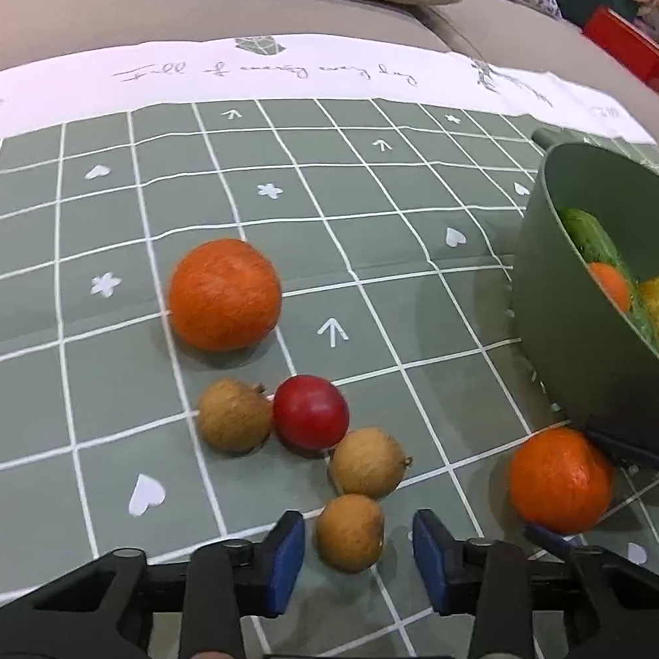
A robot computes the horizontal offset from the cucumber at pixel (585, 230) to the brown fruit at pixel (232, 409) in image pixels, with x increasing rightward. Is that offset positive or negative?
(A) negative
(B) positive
(A) negative
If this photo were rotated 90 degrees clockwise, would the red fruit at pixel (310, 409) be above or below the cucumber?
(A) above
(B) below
(A) above
